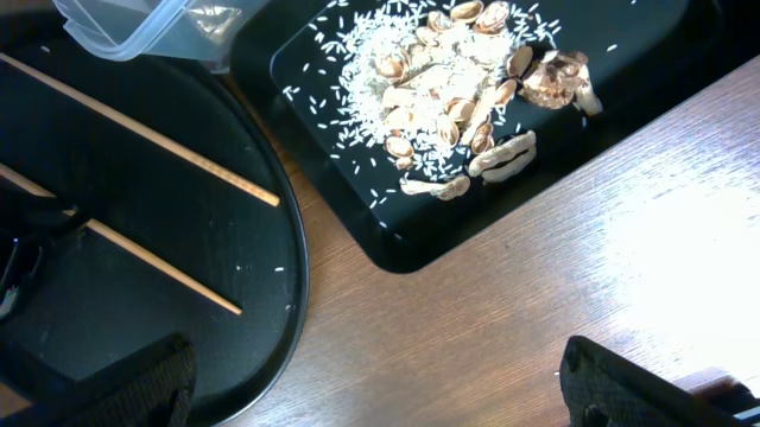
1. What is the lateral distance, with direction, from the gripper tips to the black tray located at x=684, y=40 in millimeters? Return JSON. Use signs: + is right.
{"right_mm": 188}
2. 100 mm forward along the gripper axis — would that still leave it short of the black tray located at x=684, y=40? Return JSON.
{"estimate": true}
